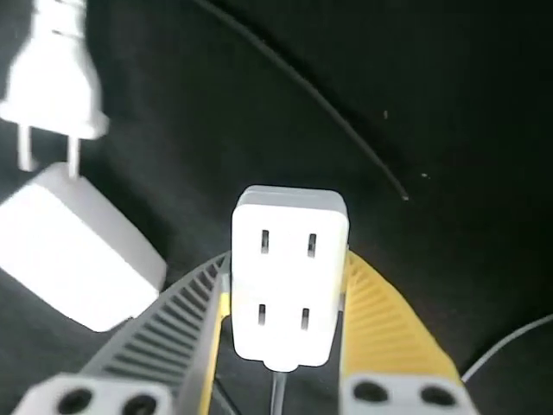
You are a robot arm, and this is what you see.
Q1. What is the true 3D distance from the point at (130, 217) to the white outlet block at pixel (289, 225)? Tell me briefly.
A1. Close to 52 mm.

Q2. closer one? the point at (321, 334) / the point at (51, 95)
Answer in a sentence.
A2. I'd say the point at (51, 95).

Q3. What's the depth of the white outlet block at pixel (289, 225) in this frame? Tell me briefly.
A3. Close to 105 mm.

